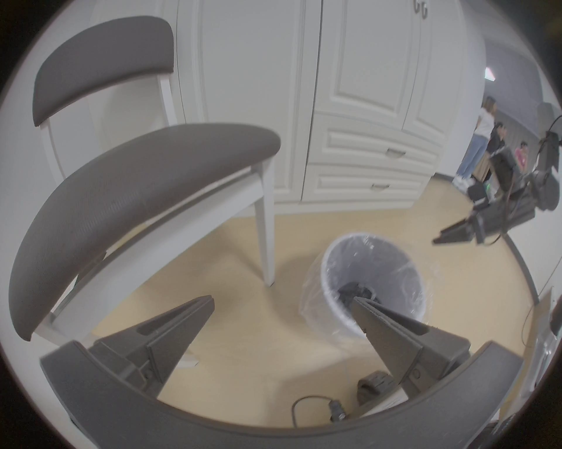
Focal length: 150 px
Which is at less depth: point (346,256) or point (250,131)? Point (250,131)
Is the distance from the camera to point (375,330) smaller than the distance from the camera to point (347,260)? Yes
Range to point (270,343), in cm? 35.1 centimeters
Is point (256,314) nearer the camera than point (234,269), or is it the reverse? Point (256,314)
What distance is there between point (375,330) and point (234,269), in cm? 50.8 centimeters
what is distance between point (347,260) and point (346,256)
Measure in cm. 1.4 centimeters
Determine the distance from point (270,343) to point (250,131). Measure in cm. 47.9 centimeters
